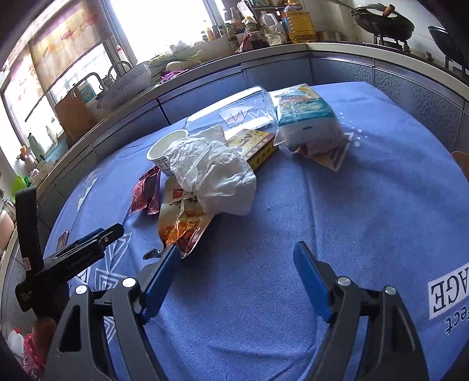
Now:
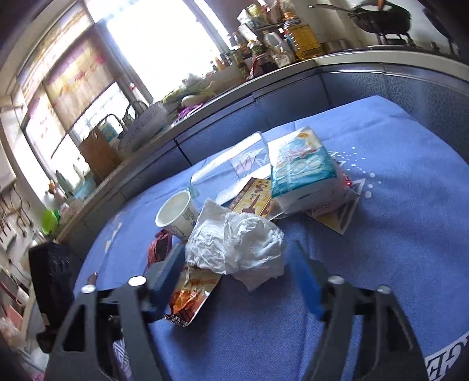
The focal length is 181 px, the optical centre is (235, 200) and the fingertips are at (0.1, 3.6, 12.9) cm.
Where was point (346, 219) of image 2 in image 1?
[339, 160]
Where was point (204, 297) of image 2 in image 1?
[203, 226]
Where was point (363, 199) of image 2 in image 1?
[352, 146]
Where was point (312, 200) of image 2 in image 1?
[313, 133]
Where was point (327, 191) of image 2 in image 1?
[326, 127]
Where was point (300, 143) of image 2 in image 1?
[301, 93]
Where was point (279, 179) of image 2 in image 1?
[285, 114]
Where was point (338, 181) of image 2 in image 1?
[335, 121]
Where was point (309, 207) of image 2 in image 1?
[307, 143]
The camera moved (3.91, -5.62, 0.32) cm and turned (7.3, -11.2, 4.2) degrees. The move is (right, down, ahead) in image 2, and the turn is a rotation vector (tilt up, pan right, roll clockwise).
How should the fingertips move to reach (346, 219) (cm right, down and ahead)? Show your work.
Match in image 1: (339, 160)
Lens distortion: too large to triangulate
Estimated depth ≈ 16.4 cm
Right of the camera ≈ 11.7 cm
Down from the camera ≈ 2.0 cm
Offset = (right, down, depth) − fingertips = (11.7, 2.0, 16.4) − (0.1, 3.6, 12.9) = (11.6, -1.6, 3.5) cm
Would the fingertips close on that exact spot? no
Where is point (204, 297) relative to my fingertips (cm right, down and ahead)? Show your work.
Match in image 1: (203, 226)
Lens distortion: too large to triangulate
Estimated depth ≈ 17.1 cm
Right of the camera ≈ -3.4 cm
Down from the camera ≈ 10.3 cm
Offset = (right, down, depth) − fingertips = (-3.4, 10.3, 17.1) − (0.1, 3.6, 12.9) = (-3.5, 6.7, 4.2) cm
Would the fingertips close on that exact spot? no
